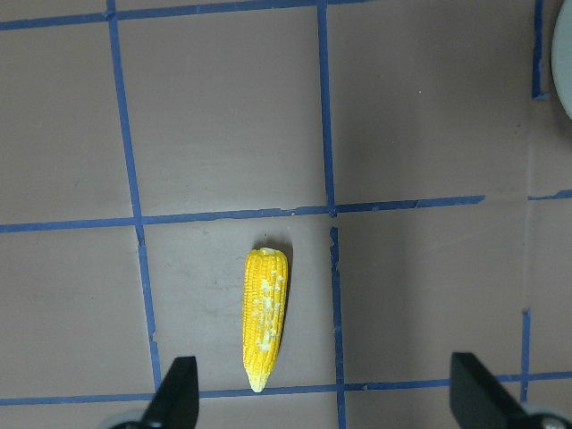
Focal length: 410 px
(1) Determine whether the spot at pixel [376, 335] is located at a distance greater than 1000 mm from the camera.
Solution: No
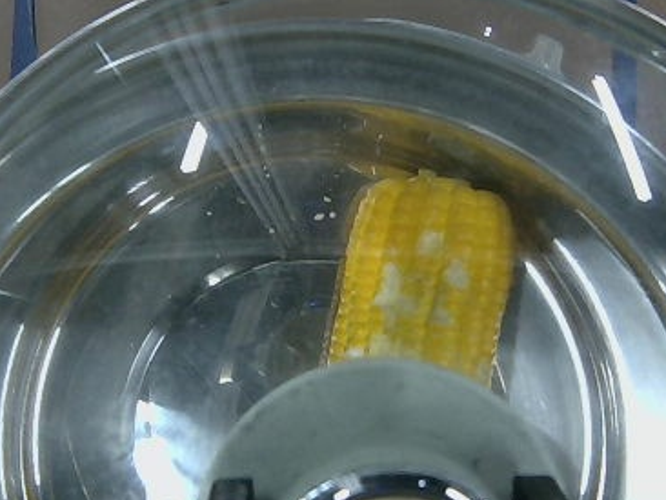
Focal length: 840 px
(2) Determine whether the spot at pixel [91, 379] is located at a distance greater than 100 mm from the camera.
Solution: Yes
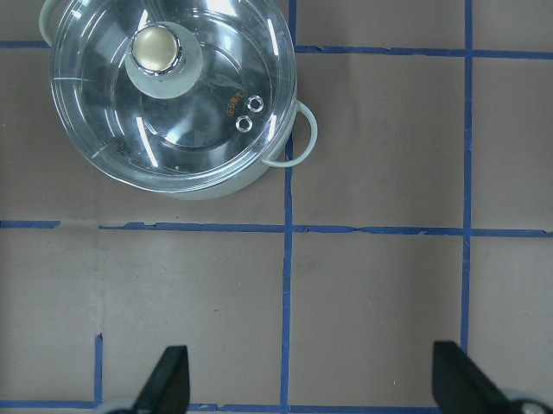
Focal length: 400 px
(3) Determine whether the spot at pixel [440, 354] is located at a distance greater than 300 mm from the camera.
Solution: No
